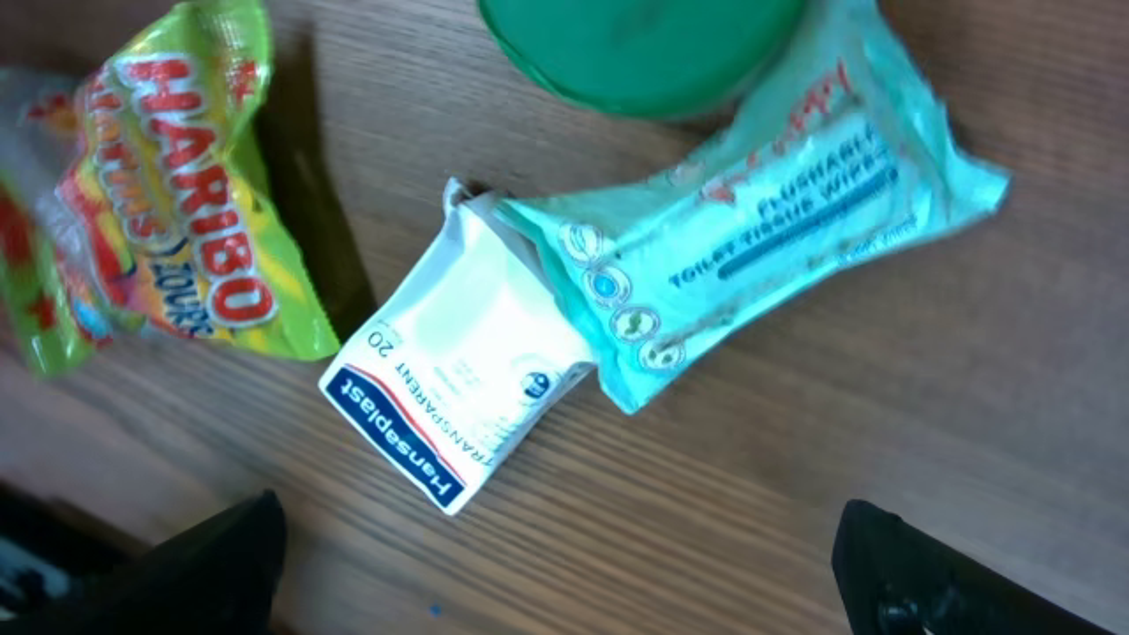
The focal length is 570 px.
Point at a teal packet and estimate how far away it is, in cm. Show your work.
Position in the image: (837, 182)
Endpoints: (563, 308), (928, 90)
Size in pixels = √((928 - 563)² + (308 - 90)²) = 425 px
Physical size ≈ 11.3 cm
Depth = focal length · physical size / size in pixels = 570 · 11.3 / 425 = 15.2 cm
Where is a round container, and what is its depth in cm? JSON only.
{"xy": [637, 59], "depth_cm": 11.4}
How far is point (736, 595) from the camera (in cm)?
23.4
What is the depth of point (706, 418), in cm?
21.6
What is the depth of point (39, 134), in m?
0.224
